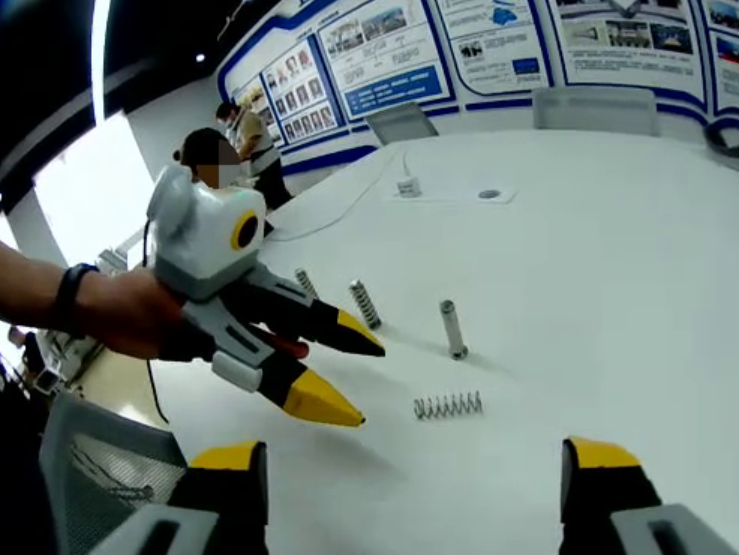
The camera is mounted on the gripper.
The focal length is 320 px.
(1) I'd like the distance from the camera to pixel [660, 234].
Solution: about 27.6 centimetres
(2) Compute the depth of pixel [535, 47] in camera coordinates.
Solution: about 140.8 centimetres
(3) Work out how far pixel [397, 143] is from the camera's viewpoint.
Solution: about 126.6 centimetres
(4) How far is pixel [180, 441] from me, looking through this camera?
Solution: about 29.1 centimetres
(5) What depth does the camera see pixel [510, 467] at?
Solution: about 16.6 centimetres
